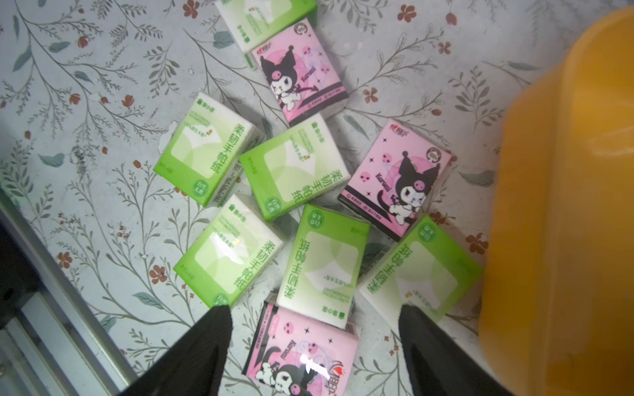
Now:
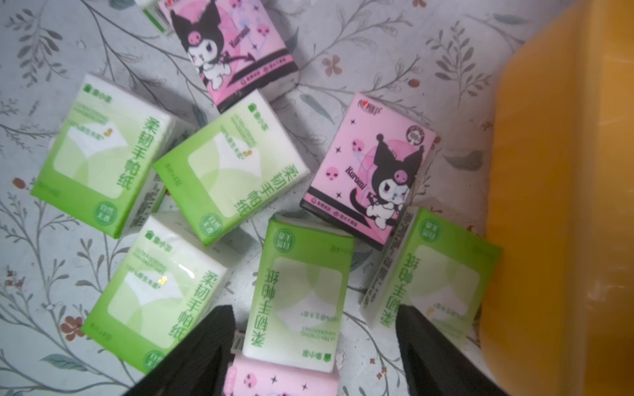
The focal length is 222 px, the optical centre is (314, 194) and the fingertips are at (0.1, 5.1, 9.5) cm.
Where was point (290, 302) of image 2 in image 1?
[316, 266]
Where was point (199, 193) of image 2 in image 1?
[268, 181]
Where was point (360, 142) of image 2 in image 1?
[389, 155]
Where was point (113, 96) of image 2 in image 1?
[215, 108]
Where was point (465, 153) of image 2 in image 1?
[478, 171]
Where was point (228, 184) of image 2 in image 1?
[289, 178]
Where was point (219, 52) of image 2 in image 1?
[293, 85]
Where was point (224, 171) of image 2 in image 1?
[288, 168]
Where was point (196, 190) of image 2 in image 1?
[266, 179]
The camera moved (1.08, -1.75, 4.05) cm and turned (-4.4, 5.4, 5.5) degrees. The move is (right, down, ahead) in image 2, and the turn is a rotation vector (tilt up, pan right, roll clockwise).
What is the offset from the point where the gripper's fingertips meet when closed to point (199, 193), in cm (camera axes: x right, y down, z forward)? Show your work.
In image 1: (268, 181)
Lens distortion: small
Without the rotation = (268, 181) rotated by (4.4, -5.4, -5.5) degrees = (243, 169)
Shift in x = 243 - 199 = 44 px
Pixels from centre = 243 - 314 = -71 px
Depth = (focal length × move right - pixels from centre × move ahead) / shift = (222 × 1.08 - (-71) × 4.05) / 44 = (239.76 - (-287.55)) / 44 = 527.31 / 44 = 12.0 cm
Right of the camera = (x - centre x) × depth / focal length = (199 - 314) × 12.0 / 222 = -6.2 cm
Down from the camera = (y - centre y) × depth / focal length = (193 - 194) × 12.0 / 222 = -0.1 cm
Offset = (right, down, depth) - fingertips = (-6.2, -0.1, 12.0) - (0.1, 5.1, 9.5) = (-6.3, -5.2, 2.5) cm
Between the fingers? no
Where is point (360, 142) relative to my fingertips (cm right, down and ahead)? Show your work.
In image 1: (389, 155)
Lens distortion: small, but non-square pixels can throw off triangulation
Depth by eye ≈ 12.6 cm
Right of the camera ≈ 2.6 cm
Down from the camera ≈ -2.8 cm
Offset = (right, down, depth) - fingertips = (2.6, -2.8, 12.6) - (0.1, 5.1, 9.5) = (2.5, -7.9, 3.1) cm
Between the fingers? no
